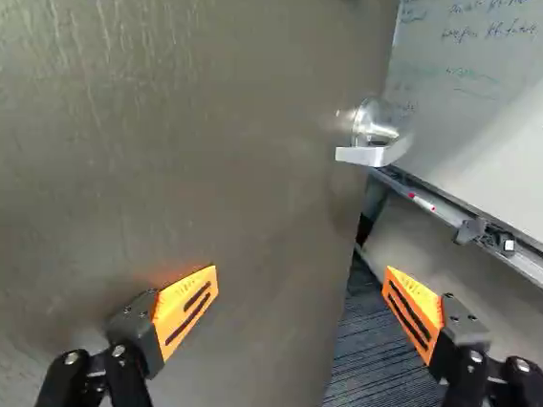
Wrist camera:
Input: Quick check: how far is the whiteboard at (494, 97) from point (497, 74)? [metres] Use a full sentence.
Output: The vector from the whiteboard at (494, 97) to point (497, 74) has a length of 0.060m.
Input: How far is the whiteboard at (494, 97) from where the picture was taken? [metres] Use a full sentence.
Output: From the viewpoint of this photo, the whiteboard at (494, 97) is 0.591m away.
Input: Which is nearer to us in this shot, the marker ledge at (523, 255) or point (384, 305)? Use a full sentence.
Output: Between point (384, 305) and the marker ledge at (523, 255), the nearer to the camera turns out to be the marker ledge at (523, 255).
